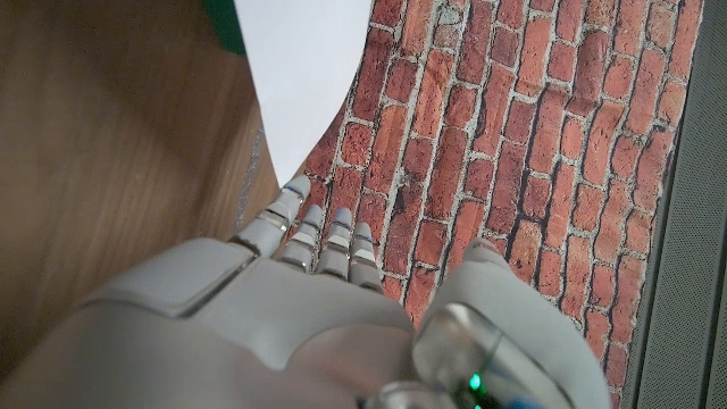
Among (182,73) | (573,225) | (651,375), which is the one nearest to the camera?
(182,73)

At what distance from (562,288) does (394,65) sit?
58.9 centimetres

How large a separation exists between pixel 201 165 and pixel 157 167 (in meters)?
0.041

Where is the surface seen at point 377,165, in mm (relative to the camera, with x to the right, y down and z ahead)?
(21, -96, 545)

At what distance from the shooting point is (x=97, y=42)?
97 millimetres

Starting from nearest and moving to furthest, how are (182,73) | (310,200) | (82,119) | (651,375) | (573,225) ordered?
(82,119) → (182,73) → (310,200) → (573,225) → (651,375)

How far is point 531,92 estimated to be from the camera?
56.7 centimetres

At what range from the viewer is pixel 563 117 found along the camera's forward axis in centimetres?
57.5

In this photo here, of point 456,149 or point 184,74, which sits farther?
point 456,149

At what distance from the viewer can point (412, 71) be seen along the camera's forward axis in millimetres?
551

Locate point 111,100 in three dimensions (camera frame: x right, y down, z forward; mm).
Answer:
(-109, -44, 108)

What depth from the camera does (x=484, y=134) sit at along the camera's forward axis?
1.834 ft

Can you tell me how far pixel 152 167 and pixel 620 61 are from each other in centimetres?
87.2

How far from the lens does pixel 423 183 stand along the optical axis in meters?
0.554

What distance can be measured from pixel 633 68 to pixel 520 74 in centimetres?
26.5

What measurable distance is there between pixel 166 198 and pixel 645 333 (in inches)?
69.19

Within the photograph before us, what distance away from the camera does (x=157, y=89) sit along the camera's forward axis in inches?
5.05

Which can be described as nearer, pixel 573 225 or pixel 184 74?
pixel 184 74

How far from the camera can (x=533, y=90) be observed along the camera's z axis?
567 mm

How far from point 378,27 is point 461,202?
39.3cm

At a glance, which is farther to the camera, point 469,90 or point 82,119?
point 469,90

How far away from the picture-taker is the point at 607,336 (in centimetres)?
57.7

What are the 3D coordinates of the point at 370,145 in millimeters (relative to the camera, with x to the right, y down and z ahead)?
(6, -135, 546)
